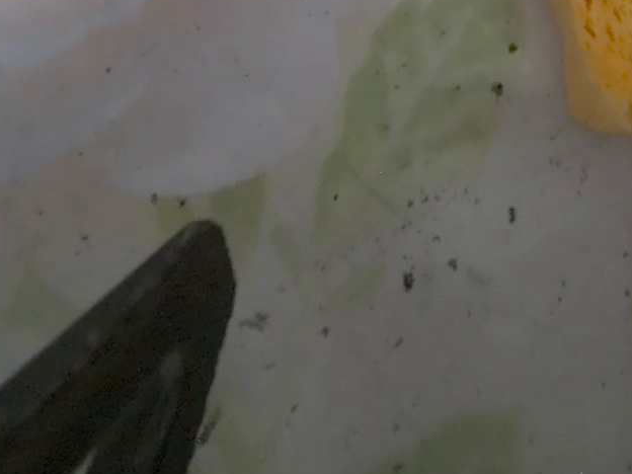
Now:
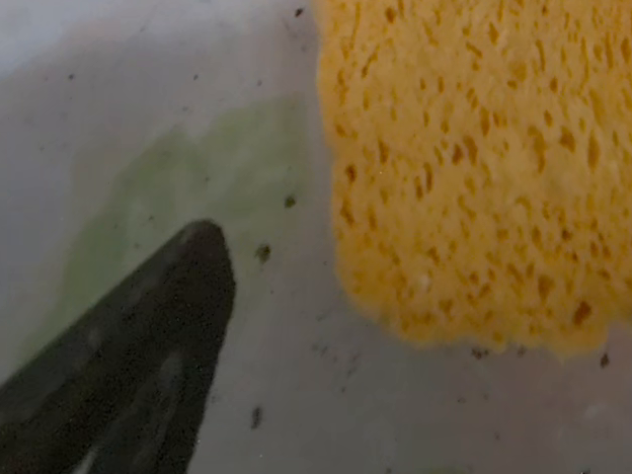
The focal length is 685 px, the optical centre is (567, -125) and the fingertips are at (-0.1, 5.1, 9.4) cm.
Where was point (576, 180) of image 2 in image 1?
out of view
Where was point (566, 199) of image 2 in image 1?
out of view
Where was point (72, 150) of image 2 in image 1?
[333, 15]
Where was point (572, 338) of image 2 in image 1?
out of view
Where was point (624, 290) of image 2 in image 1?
out of view
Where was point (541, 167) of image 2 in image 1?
out of view
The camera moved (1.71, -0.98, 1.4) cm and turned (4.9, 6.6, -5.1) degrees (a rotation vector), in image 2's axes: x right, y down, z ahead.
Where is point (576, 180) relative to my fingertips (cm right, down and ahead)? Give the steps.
In image 1: out of view, so can't triangulate
Depth ~ 9.2 cm
Right of the camera ~ 0.1 cm
Down from the camera ~ 3.9 cm
From the fingertips = (right, down, depth) - fingertips = (0.1, 3.9, 9.2) - (-0.1, 5.1, 9.4) = (0.2, -1.2, -0.2) cm
Between the fingers? maybe
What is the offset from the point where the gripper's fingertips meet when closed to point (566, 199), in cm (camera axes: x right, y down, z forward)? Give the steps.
In image 1: out of view, so can't triangulate
Depth ~ 9.2 cm
Right of the camera ~ 0.0 cm
Down from the camera ~ 4.1 cm
From the fingertips = (right, down, depth) - fingertips = (0.0, 4.1, 9.2) - (-0.1, 5.1, 9.4) = (0.1, -1.0, -0.2) cm
Between the fingers? maybe
